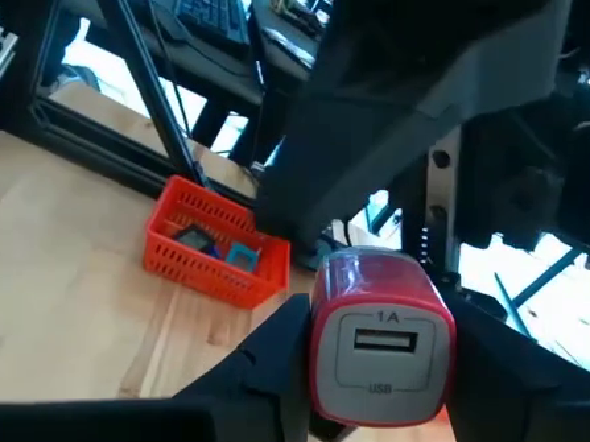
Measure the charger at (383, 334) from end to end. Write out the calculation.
Physical size ≈ 4.0 cm
Endpoints: (379, 426), (387, 250)
Size in pixels = √((387 - 379)² + (426 - 250)²) = 176 px
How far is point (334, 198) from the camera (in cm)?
7.9
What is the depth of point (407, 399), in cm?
8.5
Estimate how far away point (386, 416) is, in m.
0.09
